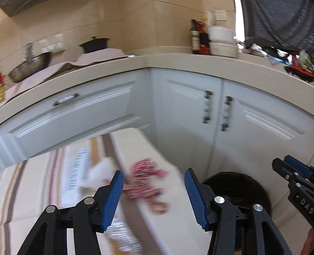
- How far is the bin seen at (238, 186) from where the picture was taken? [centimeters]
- roughly 40.7 cm
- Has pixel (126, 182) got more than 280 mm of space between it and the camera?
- no
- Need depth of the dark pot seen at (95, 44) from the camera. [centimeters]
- roughly 66.5 cm
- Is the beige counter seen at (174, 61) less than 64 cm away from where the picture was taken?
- yes
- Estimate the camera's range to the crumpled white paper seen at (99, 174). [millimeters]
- roughly 195 mm
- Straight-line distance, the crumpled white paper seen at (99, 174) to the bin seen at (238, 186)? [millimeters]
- roughly 460 mm
